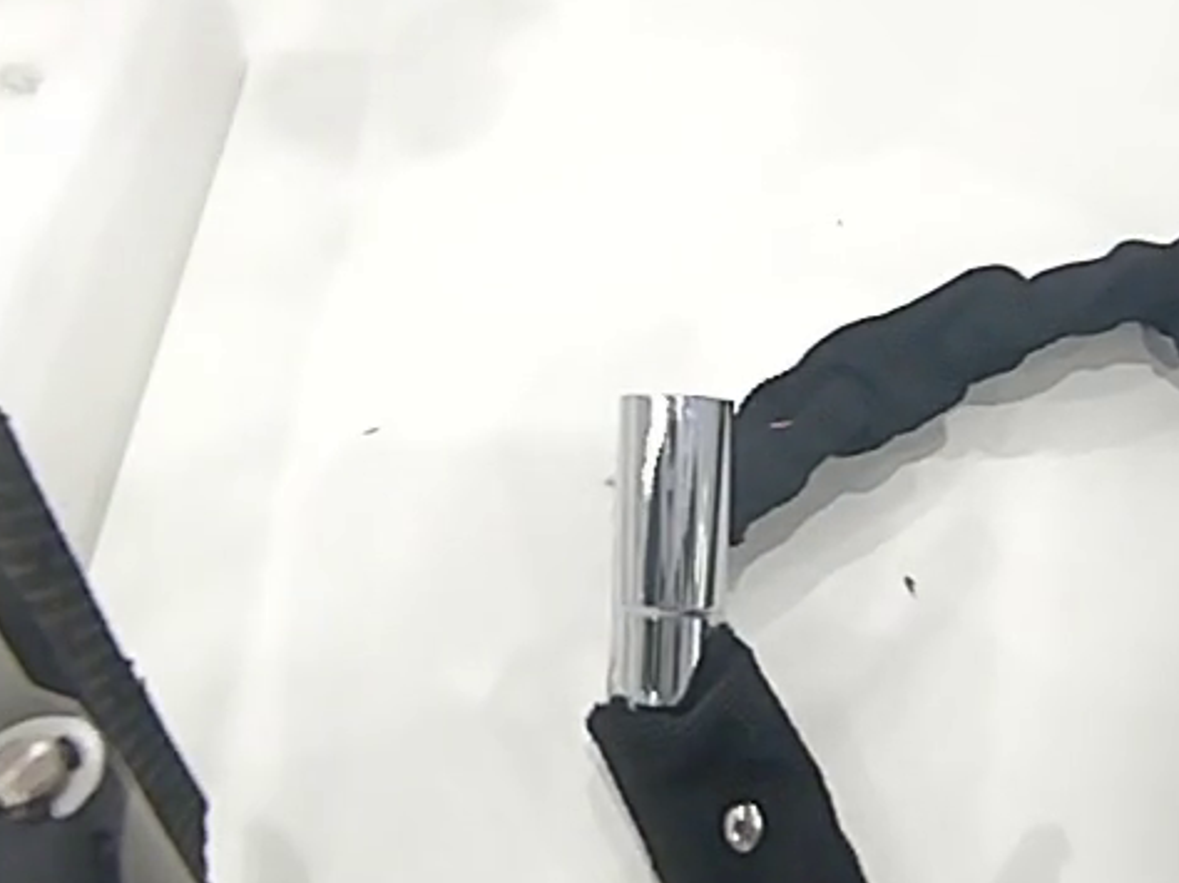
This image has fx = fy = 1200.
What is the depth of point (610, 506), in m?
0.233
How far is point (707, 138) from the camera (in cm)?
29.5
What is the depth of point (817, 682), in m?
0.212
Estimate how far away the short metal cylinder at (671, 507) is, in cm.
18.8
